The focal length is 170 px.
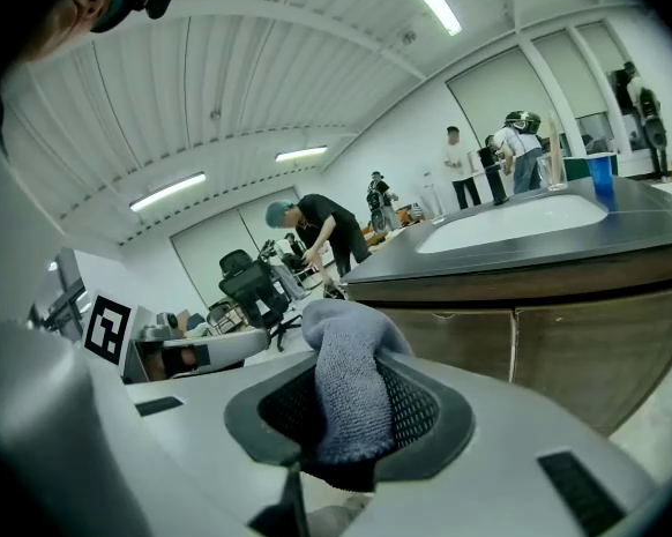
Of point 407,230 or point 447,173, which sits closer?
point 407,230

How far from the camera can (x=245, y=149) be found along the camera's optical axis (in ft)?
8.391

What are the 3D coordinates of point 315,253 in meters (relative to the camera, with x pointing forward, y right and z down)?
(1.313, -0.154, -0.113)

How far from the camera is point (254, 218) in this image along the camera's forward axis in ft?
13.679

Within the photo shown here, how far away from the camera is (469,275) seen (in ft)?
0.752

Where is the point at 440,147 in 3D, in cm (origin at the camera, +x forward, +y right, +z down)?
(255.5, 193.7, -230.3)

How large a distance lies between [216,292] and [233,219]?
1782 mm

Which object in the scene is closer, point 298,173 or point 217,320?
point 217,320

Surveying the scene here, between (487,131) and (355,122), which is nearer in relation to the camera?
(487,131)

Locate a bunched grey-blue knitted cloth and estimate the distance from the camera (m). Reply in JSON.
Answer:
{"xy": [346, 397], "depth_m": 0.073}

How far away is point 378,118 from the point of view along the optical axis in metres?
3.031

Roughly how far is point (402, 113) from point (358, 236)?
3.280 metres

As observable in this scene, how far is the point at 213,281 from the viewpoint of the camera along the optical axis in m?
3.611

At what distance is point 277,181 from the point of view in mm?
4350

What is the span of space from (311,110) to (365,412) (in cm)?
354.2

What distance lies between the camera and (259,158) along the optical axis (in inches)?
121.33

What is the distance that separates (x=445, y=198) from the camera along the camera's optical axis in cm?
294.6

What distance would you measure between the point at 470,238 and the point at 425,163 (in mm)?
3603
